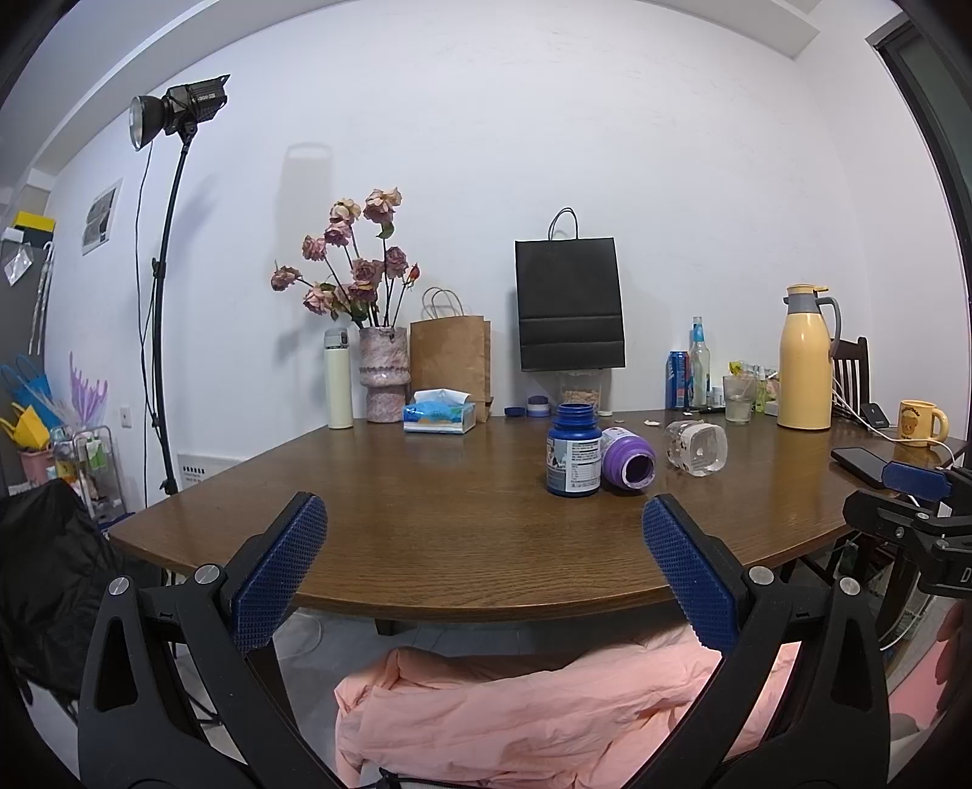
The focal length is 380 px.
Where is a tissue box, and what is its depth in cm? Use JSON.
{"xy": [439, 413], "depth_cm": 74.1}
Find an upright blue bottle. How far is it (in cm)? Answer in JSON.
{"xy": [573, 451], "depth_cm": 37.8}
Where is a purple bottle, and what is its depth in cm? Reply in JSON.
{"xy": [629, 457], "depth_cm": 36.5}
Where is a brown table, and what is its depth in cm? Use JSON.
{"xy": [426, 522], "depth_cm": 33.6}
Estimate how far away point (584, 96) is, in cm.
89.3
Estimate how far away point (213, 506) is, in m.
0.328
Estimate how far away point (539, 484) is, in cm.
43.6
